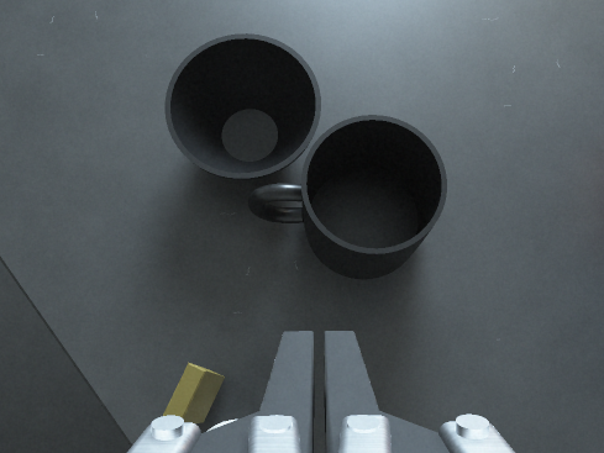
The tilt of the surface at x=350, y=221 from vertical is 90 degrees.
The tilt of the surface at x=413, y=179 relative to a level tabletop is 89 degrees.
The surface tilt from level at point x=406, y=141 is 90 degrees.
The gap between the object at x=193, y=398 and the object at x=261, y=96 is 11.0 centimetres.
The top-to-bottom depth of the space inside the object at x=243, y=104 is 4.8 centimetres.
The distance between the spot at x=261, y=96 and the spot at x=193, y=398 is 21.0 centimetres.
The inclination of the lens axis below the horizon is 75 degrees.
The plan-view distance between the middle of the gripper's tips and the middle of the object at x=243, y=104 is 17.4 centimetres.
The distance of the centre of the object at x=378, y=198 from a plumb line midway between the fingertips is 11.3 centimetres.
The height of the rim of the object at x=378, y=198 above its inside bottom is 7.4 centimetres.
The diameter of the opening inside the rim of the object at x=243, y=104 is 8.8 centimetres.
